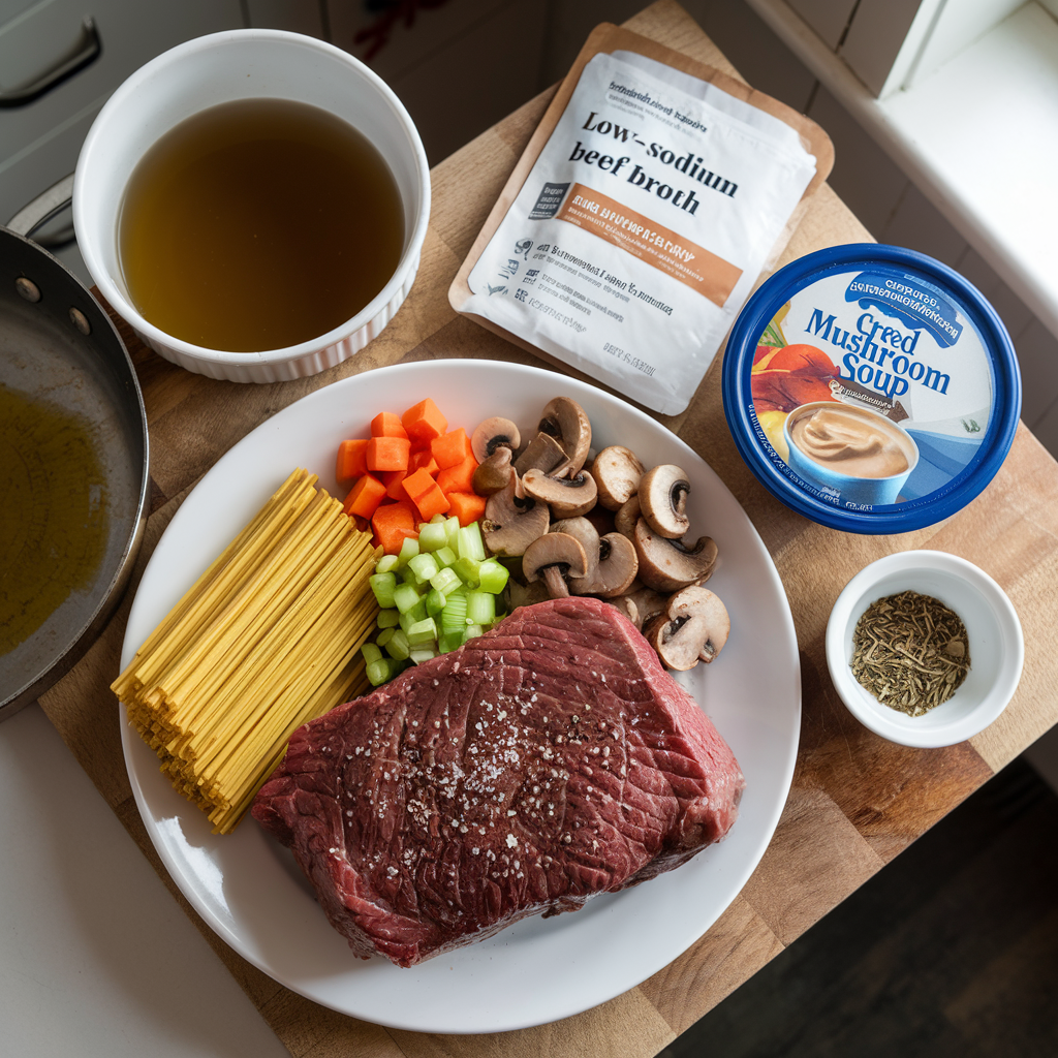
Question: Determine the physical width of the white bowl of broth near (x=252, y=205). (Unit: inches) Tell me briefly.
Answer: About 5.7 inches, judging by the image.

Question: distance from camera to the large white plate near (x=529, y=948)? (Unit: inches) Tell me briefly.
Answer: Roughly 23.3 inches from the viewpoint.

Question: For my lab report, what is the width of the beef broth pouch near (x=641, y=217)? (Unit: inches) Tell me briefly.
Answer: Close to 4.6 inches.

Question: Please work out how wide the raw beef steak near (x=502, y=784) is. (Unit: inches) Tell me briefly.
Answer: Somewhere near 4.1 inches.

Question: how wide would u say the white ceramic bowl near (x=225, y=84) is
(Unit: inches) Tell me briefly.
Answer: Roughly 5.5 inches.

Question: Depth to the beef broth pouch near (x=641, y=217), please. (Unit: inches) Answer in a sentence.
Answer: It's roughly 25.4 inches from the lens.

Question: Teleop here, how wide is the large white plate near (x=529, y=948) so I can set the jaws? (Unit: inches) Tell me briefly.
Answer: Something like 10.7 inches.

